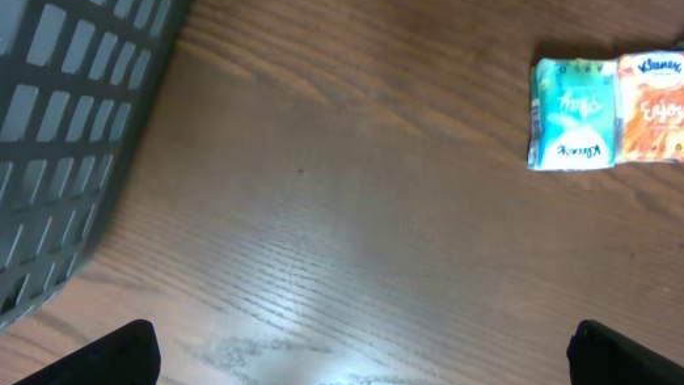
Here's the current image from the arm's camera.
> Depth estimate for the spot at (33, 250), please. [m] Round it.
0.25m.
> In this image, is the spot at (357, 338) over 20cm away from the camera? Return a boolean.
True
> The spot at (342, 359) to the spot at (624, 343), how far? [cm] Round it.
29cm.
